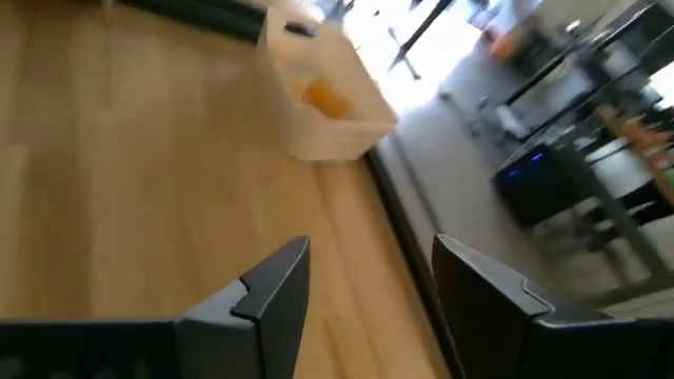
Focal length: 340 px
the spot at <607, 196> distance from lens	2.331 metres
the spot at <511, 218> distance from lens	2.574 metres
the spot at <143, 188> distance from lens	0.299 metres
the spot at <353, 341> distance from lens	0.332 metres
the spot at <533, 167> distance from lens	2.503 metres
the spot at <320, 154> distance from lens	0.428 metres
